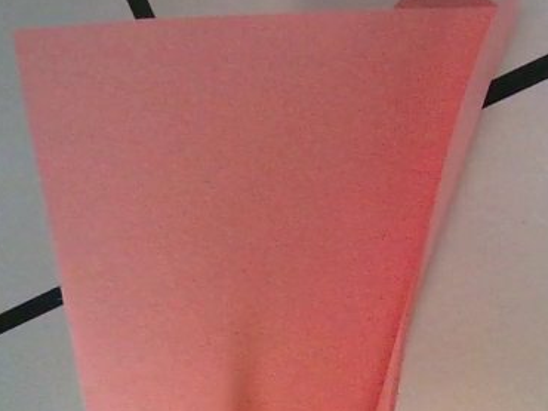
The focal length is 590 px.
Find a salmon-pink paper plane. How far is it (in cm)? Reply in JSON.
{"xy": [249, 171], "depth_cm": 11.2}
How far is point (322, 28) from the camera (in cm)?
10.7
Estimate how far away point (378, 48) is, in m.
0.10
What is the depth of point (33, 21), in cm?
11.6
